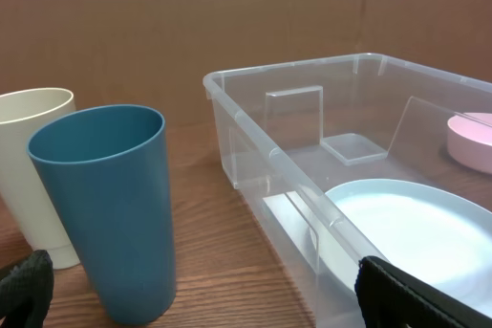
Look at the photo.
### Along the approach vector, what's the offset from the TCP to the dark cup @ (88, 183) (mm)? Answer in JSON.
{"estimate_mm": 80}

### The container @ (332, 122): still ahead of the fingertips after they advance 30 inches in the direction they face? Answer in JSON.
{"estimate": false}

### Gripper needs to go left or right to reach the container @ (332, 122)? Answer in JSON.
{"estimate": "right"}

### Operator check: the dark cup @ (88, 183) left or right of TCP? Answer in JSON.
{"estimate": "left"}

